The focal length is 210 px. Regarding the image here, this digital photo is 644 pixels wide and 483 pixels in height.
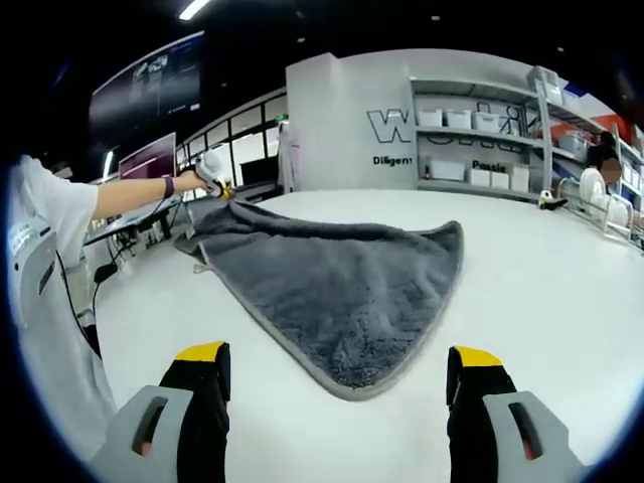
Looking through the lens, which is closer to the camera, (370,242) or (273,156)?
(370,242)

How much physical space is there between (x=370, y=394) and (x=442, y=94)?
2947 millimetres

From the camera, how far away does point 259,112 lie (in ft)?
11.092

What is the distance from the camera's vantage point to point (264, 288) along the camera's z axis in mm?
260

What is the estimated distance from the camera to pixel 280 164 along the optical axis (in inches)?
101.21

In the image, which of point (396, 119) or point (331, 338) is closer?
point (331, 338)

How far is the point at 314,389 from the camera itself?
0.134m

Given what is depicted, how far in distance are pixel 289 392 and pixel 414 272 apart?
0.200m

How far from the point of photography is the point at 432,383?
0.124 meters

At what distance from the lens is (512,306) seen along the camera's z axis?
0.177 meters

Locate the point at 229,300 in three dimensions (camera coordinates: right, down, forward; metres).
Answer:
(-0.137, 0.065, 0.252)

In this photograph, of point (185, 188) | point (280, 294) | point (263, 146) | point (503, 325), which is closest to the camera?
point (503, 325)

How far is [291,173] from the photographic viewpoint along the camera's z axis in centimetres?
262.5

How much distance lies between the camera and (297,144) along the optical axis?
2681 mm

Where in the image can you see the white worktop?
[543,302]

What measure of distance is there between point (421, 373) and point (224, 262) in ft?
1.133

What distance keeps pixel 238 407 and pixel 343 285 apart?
0.175m

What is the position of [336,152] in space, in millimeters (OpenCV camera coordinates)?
(36, -1320, 2640)

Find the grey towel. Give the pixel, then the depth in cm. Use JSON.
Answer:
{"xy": [332, 287], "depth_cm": 25.0}
